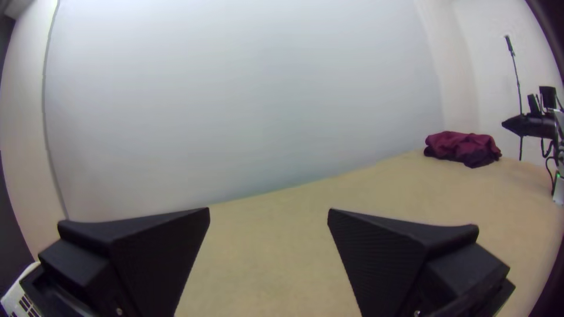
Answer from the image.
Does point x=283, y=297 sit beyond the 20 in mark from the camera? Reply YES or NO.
NO
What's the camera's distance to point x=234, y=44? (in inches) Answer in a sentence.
The distance from the camera to point x=234, y=44 is 19.8 in.
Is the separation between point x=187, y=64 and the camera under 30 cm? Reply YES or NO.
NO
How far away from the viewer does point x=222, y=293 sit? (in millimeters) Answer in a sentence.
Point x=222, y=293 has a depth from the camera of 204 mm.
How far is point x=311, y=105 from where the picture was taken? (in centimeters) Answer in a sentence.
Point x=311, y=105 appears at a camera distance of 60.8 cm.
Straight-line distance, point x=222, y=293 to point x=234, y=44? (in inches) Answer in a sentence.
From point x=222, y=293 to point x=234, y=44 it is 22.8 in.
